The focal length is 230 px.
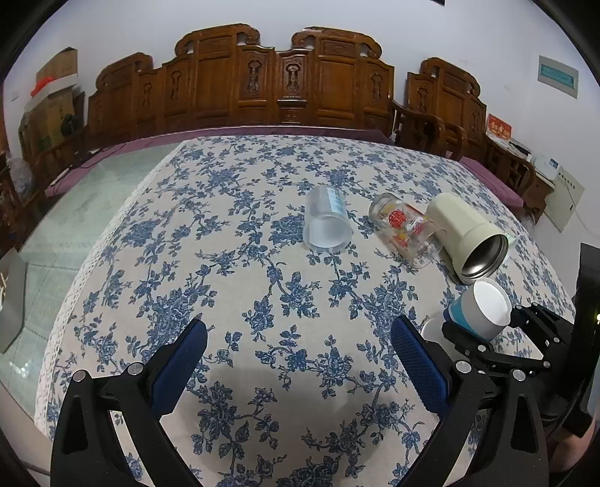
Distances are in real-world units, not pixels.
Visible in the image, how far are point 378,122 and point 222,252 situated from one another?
51.42 inches

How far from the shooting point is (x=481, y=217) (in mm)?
246

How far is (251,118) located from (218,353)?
1287mm

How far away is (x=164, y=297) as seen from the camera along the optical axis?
22.4 centimetres

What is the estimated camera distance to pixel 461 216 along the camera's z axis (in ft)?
0.85

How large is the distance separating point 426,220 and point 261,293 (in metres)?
0.22

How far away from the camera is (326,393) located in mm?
171

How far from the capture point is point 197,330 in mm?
101

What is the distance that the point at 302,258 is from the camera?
282 mm

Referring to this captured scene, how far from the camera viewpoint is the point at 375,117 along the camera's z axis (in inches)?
44.81

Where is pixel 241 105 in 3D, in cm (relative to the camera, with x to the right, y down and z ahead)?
(-33.3, -85.0, 107.7)

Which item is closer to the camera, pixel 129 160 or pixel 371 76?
pixel 129 160

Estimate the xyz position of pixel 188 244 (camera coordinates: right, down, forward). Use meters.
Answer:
(-0.151, -0.015, 0.286)

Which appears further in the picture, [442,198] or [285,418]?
[442,198]

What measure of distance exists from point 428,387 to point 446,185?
1.957ft

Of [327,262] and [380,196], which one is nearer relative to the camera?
[327,262]

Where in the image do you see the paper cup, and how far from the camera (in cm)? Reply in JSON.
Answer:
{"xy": [479, 310], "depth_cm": 13.9}

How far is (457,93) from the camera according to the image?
0.99m

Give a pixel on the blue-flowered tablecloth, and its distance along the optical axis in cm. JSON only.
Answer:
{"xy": [263, 300], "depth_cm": 23.5}
